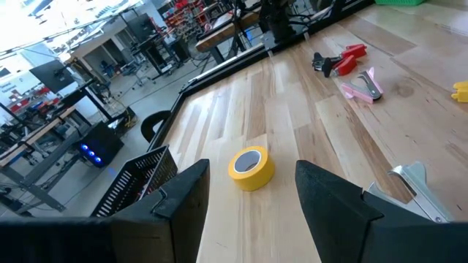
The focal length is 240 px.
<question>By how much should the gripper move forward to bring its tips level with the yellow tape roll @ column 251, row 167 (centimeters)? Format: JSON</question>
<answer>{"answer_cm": 18.7}</answer>
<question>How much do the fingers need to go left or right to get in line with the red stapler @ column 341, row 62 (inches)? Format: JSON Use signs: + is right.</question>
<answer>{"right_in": 7.0}</answer>
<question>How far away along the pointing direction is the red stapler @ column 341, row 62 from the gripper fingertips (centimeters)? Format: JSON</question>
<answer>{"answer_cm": 34.3}</answer>
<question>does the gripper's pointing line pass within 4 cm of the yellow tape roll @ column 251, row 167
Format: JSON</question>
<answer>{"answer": false}</answer>
